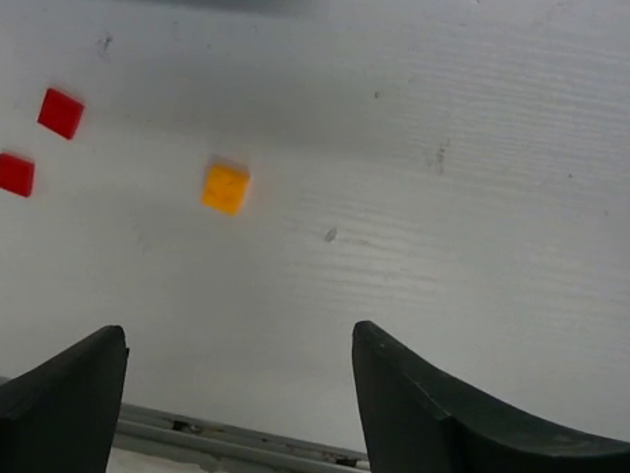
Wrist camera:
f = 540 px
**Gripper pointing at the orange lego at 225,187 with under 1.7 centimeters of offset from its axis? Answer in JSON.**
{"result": false}

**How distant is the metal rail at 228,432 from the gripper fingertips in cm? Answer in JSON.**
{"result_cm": 15.7}

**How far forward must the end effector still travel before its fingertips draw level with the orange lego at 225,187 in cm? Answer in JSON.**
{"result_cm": 9.1}

